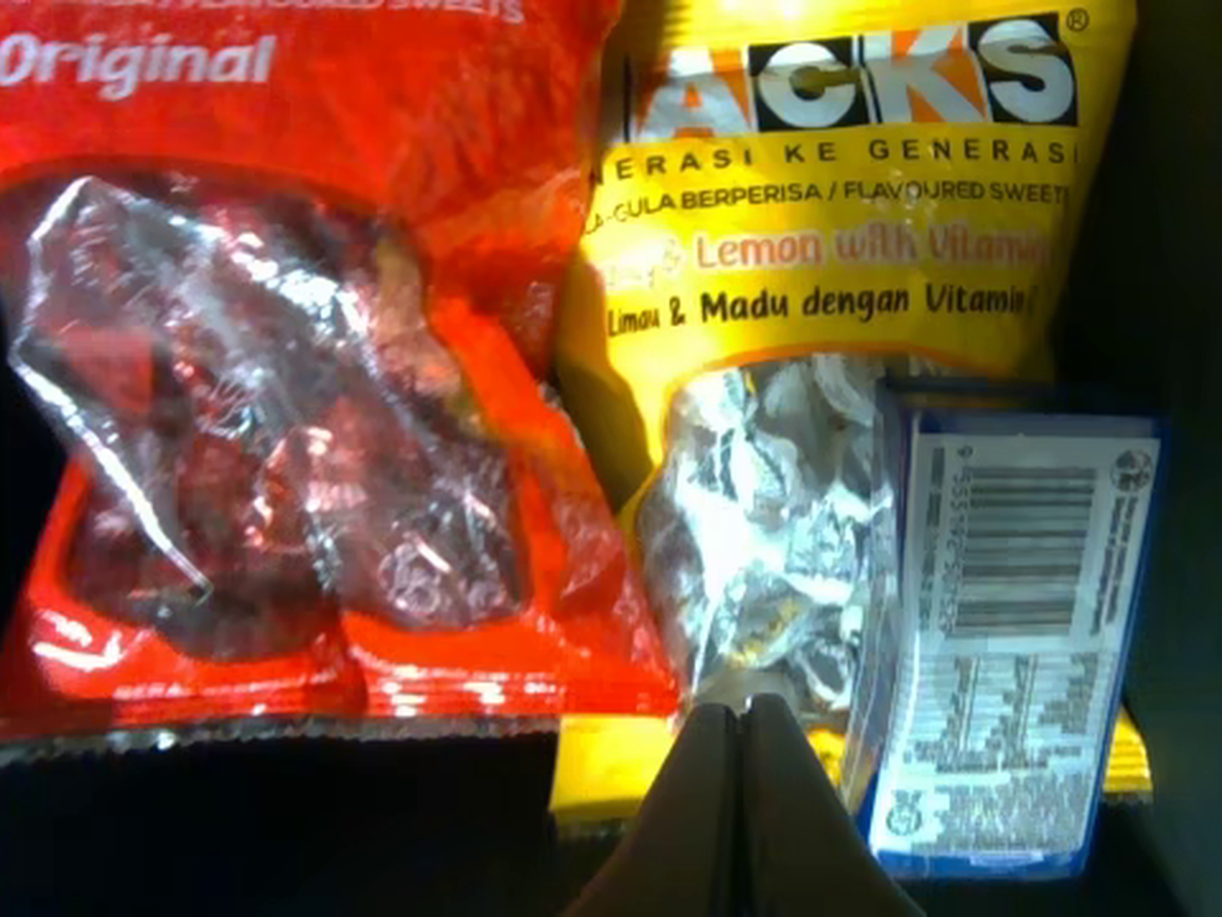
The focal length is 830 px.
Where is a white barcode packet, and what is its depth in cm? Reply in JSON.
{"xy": [1029, 482], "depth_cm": 11.0}
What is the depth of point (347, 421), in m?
0.113
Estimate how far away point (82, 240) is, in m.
0.097
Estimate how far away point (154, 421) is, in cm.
11.0
